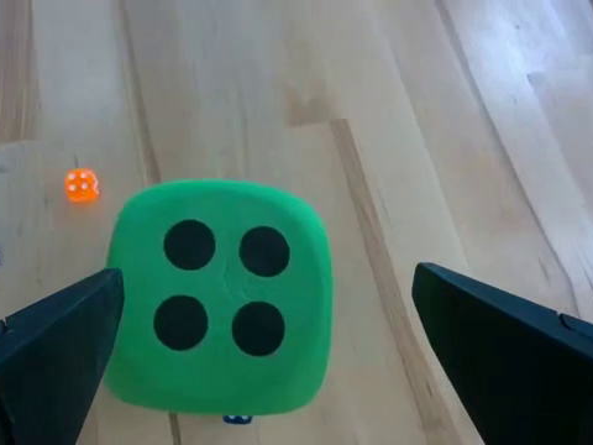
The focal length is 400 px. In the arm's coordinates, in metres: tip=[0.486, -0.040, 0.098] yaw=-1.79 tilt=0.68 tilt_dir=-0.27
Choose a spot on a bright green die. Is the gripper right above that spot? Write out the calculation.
Bright green die: at (215, 308)
Where the gripper would land: (269, 298)
Error right in the image: about -0.018 m
Error up in the image: about -0.003 m
Image right, in the arm's axes = (cos(yaw), sin(yaw)) = (cos(-1.79), sin(-1.79)) = (-0.217, -0.976)
Image up, in the arm's axes = (-sin(yaw), cos(yaw)) = (0.976, -0.217)
Move = error right * image right + error up * image up = -0.018 * (-0.217, -0.976) + (-0.003) * (0.976, -0.217) = (0.001, 0.018) m
Target = tip + move = (0.486, -0.040) + (0.001, 0.018) = (0.487, -0.022) m
Length of the move = sqrt(0.001^2 + 0.018^2) = 0.018 m
Lined up (within 0.02 m)? 0.018 < 0.02, so yes
